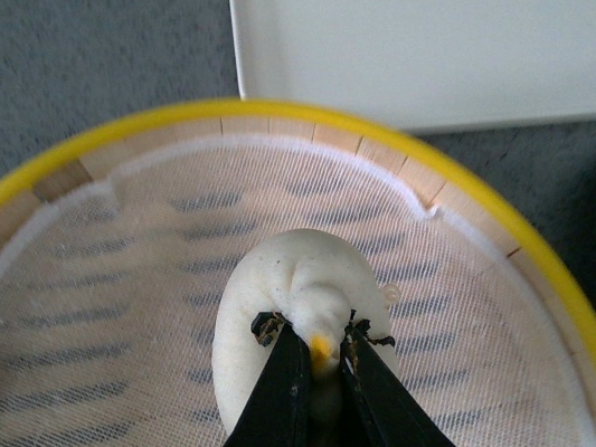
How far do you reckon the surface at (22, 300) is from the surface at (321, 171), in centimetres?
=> ~11.9 centimetres.
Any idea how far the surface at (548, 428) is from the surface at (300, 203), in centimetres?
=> ~11.3 centimetres.
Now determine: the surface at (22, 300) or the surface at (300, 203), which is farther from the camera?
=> The surface at (300, 203).
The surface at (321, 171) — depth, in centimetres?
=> ~17.7 centimetres.
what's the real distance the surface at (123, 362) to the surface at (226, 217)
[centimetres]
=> ~6.6 centimetres.
